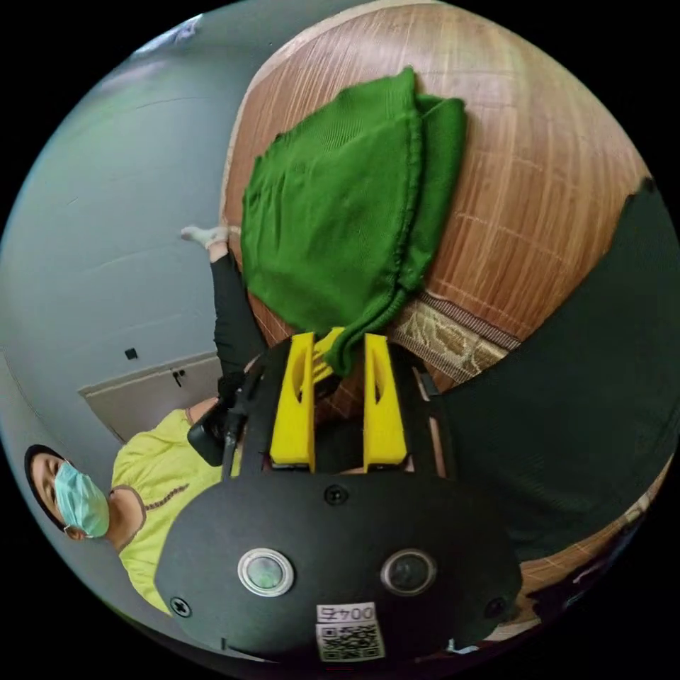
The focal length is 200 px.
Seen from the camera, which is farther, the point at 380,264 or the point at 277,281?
the point at 277,281

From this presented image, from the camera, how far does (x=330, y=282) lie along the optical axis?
10.55 inches

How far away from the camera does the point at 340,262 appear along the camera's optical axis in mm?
245

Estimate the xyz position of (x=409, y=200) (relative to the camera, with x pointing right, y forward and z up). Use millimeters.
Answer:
(67, 148, 133)

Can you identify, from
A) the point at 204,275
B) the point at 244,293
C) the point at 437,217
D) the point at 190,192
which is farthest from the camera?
the point at 204,275

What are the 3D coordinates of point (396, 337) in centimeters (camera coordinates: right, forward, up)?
(6.6, 21.4, 0.8)

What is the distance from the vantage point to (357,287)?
9.29 inches

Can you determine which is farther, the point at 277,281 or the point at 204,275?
the point at 204,275

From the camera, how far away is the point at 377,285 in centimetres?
21.1

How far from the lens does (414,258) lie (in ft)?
0.573

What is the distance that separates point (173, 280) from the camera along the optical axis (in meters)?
1.074

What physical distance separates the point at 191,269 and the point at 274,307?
4.028 ft

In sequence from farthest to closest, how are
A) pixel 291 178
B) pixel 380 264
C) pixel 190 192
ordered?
pixel 190 192 → pixel 291 178 → pixel 380 264

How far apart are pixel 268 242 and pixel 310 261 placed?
14.2cm

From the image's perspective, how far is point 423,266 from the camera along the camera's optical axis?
16.8 cm

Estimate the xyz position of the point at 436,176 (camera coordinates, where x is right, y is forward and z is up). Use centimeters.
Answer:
(8.8, 12.4, 14.7)

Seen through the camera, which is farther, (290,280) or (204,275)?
(204,275)

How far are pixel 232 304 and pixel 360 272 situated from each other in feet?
1.766

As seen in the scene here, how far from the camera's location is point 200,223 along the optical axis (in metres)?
0.982

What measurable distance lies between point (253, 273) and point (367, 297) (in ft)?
1.184

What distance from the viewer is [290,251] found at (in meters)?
0.312

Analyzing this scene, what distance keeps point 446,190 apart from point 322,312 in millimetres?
227

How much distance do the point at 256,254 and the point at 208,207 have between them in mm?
1106
